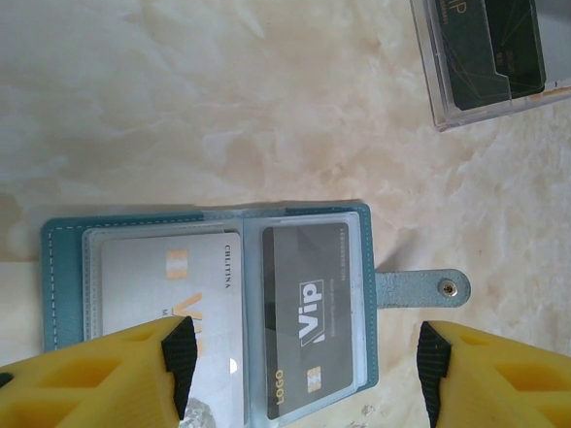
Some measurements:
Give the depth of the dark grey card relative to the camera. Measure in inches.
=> 7.2
